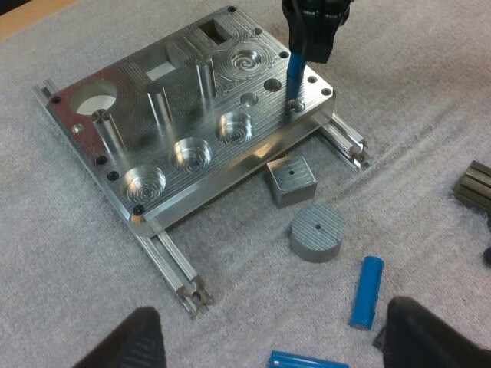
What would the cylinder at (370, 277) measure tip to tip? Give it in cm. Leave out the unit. 6.7
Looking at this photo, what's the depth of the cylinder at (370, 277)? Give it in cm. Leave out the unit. 41.9
